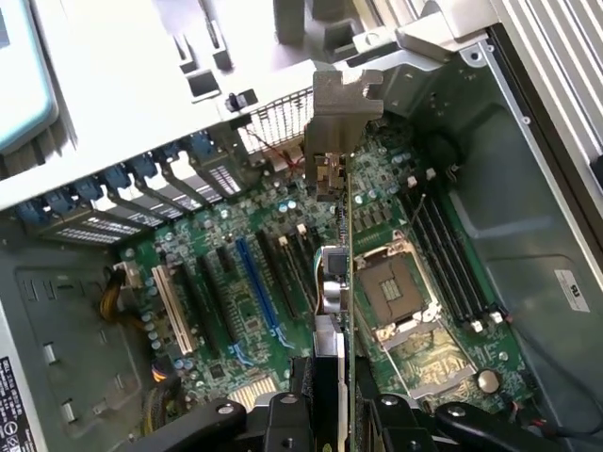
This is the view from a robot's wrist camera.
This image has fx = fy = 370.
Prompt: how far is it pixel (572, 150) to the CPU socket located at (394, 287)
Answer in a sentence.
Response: The distance from pixel (572, 150) to the CPU socket located at (394, 287) is 0.189 m.

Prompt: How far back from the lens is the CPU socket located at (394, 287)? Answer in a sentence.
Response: From the lens, the CPU socket located at (394, 287) is about 0.358 m away.

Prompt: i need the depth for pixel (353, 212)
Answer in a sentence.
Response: The distance from the camera to pixel (353, 212) is 0.368 m.

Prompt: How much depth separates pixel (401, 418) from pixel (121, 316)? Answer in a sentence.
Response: Along the optical axis, pixel (121, 316) is offset behind pixel (401, 418) by 0.245 m.

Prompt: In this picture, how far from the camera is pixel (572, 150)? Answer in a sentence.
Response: The estimated depth of pixel (572, 150) from the camera is 0.215 m.

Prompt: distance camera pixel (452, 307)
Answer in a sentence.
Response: Pixel (452, 307) lies at roughly 0.352 m from the camera.

